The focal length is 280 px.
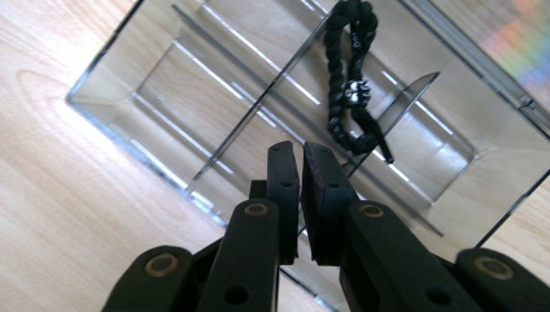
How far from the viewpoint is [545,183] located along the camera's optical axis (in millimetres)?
170

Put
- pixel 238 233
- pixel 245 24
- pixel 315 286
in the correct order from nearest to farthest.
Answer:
pixel 238 233 → pixel 245 24 → pixel 315 286

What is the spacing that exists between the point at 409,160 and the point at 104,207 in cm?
18.5

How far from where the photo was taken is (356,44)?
0.481 ft

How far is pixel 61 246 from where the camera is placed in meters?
0.17

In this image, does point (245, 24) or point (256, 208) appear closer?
point (256, 208)

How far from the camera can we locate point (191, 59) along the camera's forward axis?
15.9 cm

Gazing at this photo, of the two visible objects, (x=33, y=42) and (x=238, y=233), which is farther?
(x=33, y=42)

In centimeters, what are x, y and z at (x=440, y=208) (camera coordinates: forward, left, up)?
(17.0, -10.1, -3.2)

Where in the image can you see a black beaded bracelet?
(346,78)

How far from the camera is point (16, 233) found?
17.0cm

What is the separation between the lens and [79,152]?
0.542 feet

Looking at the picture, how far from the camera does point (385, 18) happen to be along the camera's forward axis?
157 millimetres

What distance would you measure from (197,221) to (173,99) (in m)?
0.07

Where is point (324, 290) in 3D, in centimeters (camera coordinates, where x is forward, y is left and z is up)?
(17.7, -3.2, -8.5)

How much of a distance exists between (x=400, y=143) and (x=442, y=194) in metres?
0.04

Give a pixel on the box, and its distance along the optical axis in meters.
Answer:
(104, 108), 0.162 meters

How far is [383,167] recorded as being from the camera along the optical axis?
16.7 cm

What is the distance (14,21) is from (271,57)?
0.14 metres
